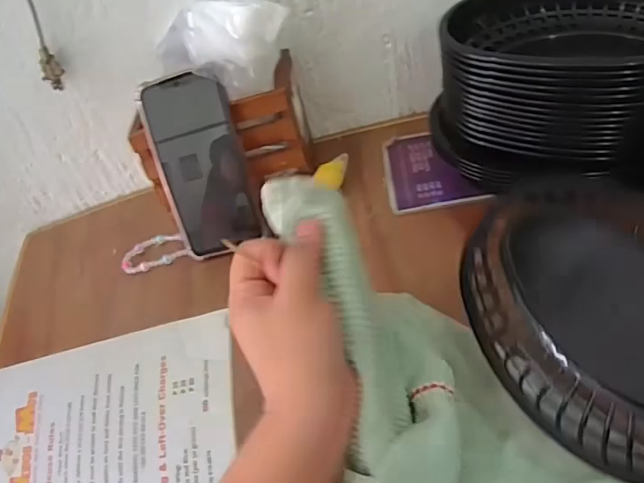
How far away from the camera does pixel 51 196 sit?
60.1 cm

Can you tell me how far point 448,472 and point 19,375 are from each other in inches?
16.89

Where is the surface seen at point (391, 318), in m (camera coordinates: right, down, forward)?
(0.047, 0.052, 0.364)

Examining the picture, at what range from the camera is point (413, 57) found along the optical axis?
517 millimetres

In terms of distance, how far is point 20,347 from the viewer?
49.1cm

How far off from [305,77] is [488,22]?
18.8 centimetres

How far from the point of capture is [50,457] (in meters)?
0.41

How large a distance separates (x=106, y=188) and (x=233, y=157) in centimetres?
23.7

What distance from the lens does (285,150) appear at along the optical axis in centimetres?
48.5

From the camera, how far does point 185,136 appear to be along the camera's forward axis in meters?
0.45

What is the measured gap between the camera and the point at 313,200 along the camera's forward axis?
31.0 cm

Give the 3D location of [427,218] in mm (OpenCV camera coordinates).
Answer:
(93, -21, 470)

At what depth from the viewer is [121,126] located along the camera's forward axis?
21.32 inches

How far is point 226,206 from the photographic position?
47.2 centimetres

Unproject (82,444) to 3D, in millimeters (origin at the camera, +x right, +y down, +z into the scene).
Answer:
(-216, 162, 407)

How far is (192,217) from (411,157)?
21.5 centimetres
